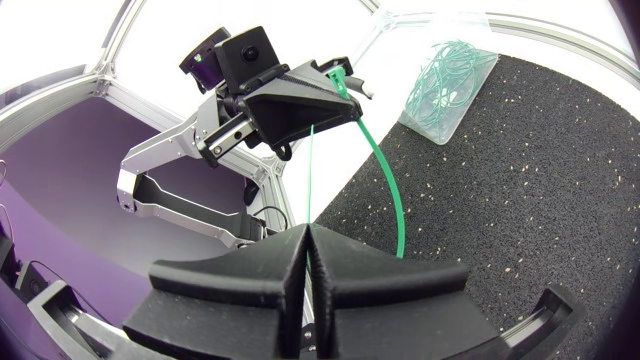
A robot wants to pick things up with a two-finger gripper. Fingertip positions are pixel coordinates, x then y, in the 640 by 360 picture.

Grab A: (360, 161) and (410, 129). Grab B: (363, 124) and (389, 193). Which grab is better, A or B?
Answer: A

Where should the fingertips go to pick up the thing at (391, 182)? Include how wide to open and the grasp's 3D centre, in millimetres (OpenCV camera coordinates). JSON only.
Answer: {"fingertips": [[341, 157], [419, 148]], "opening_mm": 71, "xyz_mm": [44, -11, 151]}

